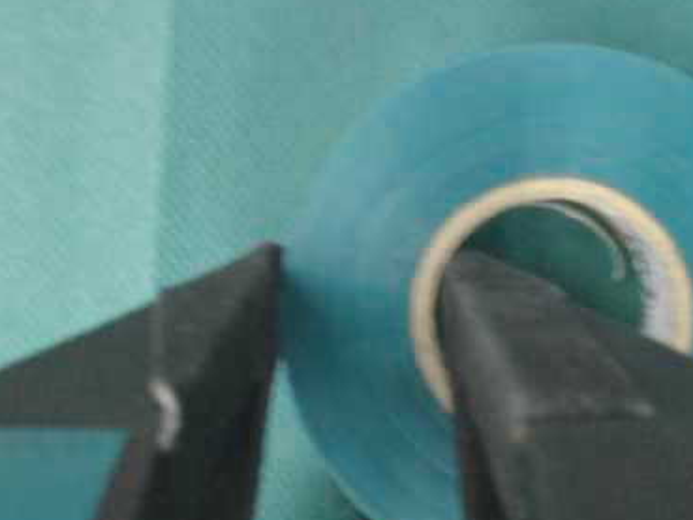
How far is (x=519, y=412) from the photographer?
9.5 centimetres

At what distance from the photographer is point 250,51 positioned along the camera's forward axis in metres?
0.179

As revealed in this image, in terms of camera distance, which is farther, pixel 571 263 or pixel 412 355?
pixel 571 263

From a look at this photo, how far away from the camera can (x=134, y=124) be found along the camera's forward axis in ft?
0.592

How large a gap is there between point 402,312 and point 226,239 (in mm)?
44

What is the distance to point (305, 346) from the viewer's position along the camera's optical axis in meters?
0.147

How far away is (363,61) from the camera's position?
17.9cm

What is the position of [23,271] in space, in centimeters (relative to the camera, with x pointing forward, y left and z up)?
(18.2, 4.8, -0.2)

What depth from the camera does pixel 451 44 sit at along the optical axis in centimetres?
17.8

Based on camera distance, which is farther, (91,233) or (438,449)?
(91,233)

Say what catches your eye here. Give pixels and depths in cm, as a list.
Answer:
- teal roll [573,169]: 14.4 cm

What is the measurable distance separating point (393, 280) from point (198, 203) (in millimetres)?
46

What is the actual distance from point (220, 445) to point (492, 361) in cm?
3.0

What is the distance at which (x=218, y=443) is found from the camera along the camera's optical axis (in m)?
0.119

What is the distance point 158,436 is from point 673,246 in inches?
2.98

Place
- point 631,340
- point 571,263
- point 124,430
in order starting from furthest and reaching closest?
1. point 571,263
2. point 631,340
3. point 124,430

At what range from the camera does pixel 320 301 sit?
146 mm

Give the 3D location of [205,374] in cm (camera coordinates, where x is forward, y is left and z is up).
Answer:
(10.5, 1.2, -1.0)
